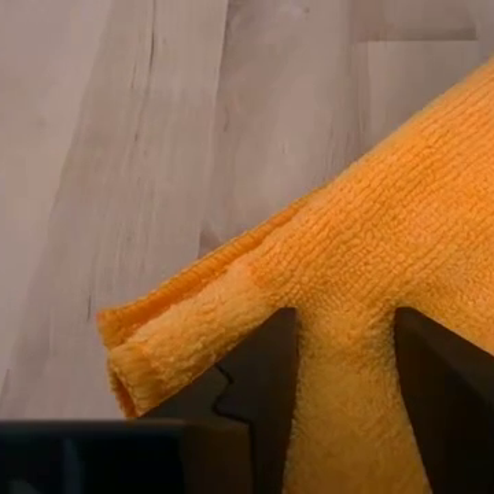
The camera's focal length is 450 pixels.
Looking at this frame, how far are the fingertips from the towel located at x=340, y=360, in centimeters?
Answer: Measured from the fingertips, the towel located at x=340, y=360 is 0.9 centimeters away.
